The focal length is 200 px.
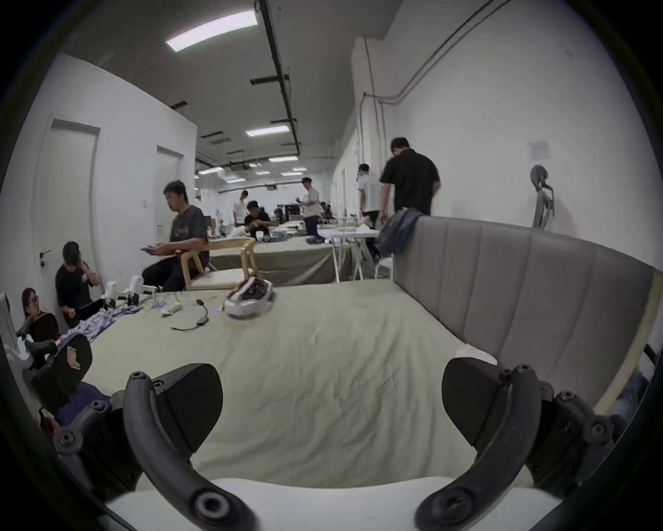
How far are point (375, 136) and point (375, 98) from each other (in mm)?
914

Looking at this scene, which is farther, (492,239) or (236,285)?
(236,285)

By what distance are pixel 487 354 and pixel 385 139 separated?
3.985 m

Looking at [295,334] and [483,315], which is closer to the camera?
[483,315]

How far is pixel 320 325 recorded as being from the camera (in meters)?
0.685

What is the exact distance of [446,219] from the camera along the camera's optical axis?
59.0 centimetres

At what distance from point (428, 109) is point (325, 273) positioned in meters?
2.862

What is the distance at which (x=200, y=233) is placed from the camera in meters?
1.413

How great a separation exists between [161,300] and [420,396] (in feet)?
4.422

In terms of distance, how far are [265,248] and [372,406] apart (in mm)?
2152

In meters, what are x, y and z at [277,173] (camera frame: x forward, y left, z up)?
(6.696, 2.019, 3.486)

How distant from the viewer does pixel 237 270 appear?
5.112 ft

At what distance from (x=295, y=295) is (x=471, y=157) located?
2281 millimetres

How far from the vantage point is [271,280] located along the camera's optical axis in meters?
2.132

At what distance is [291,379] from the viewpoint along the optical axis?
0.438 metres

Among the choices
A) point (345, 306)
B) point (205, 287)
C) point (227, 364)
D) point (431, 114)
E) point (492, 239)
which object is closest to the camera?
point (492, 239)

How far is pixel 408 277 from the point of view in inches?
35.19

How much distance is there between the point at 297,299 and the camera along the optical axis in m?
0.917

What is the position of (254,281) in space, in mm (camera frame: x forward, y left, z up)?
(896, 370, -73)

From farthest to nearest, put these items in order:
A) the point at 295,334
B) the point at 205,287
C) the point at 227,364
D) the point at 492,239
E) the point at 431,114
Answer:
the point at 431,114
the point at 205,287
the point at 295,334
the point at 227,364
the point at 492,239

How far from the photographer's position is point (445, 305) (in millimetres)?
603

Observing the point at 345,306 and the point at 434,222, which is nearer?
the point at 434,222

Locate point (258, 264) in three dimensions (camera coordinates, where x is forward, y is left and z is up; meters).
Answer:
(2.065, 0.802, 0.018)
